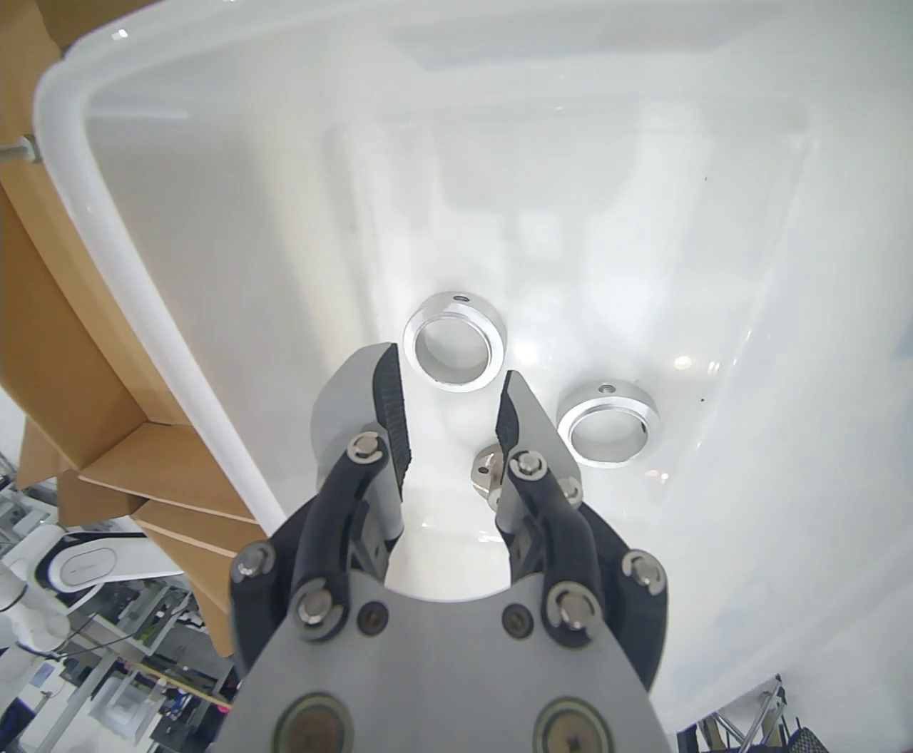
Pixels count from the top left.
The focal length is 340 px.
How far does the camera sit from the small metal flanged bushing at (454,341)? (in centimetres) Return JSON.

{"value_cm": 17.4}

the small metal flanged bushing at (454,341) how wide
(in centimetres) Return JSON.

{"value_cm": 4.9}

